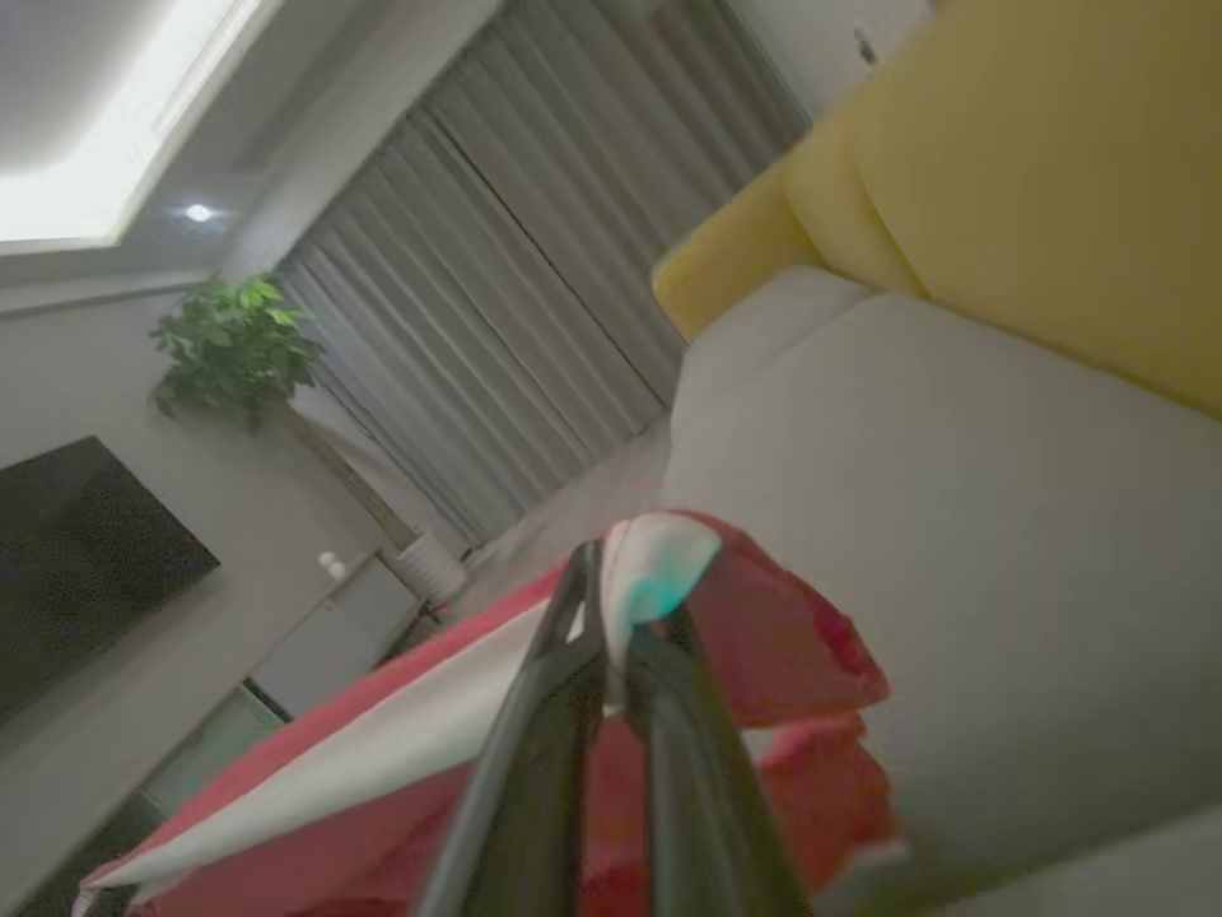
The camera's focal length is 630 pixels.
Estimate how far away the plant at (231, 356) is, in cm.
306.9
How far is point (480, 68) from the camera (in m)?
3.099
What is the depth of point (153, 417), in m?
2.818
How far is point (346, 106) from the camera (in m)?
3.144
